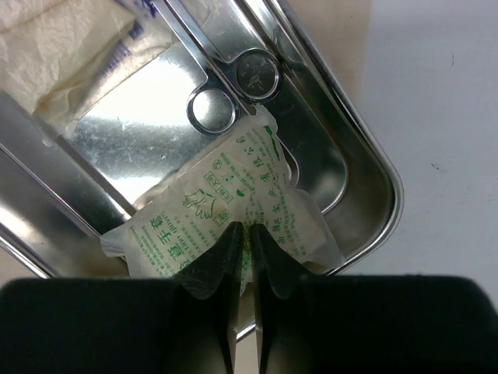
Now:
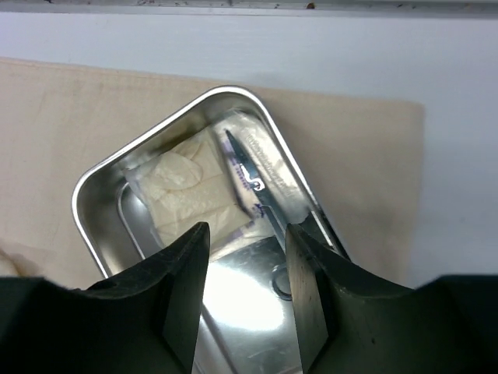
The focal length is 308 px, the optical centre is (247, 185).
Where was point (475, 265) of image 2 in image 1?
[441, 39]
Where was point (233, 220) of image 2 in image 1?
[103, 15]
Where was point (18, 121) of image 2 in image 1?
out of view
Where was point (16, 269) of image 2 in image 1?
out of view
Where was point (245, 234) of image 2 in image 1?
[133, 49]
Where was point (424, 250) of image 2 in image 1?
[382, 29]
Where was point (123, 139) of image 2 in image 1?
out of view
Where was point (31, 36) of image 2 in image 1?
out of view
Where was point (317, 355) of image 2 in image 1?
on the gripper
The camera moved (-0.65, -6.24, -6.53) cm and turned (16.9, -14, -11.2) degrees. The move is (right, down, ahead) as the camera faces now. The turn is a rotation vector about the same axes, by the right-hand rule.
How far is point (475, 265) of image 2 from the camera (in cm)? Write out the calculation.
Match in image 1: (441, 39)
Lens distortion: small
With the camera's turn undone = (441, 39) rotated by (-16.9, 14, 11.2) degrees = (565, 172)
Disparity in y = 172 - 265 = -93 px
Pixels from centre = 172 - 185 = -13 px
Depth = (focal length * move down - pixels from centre * move ahead) / disparity = (308 * (-6.24) - (-13) * (-6.53)) / (-93) = (-1921.92 - 84.89) / (-93) = -2006.81 / (-93) = 21.6 cm
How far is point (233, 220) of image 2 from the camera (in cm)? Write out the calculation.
Match in image 1: (103, 15)
Lens distortion: small
With the camera's turn undone = (103, 15) rotated by (-16.9, 14, 11.2) degrees = (218, 113)
Disparity in y = 113 - 220 = -107 px
Pixels from centre = 113 - 185 = -72 px
Depth = (focal length * move down - pixels from centre * move ahead) / disparity = (308 * (-6.24) - (-72) * (-6.53)) / (-107) = (-1921.92 - 470.16) / (-107) = -2392.08 / (-107) = 22.4 cm
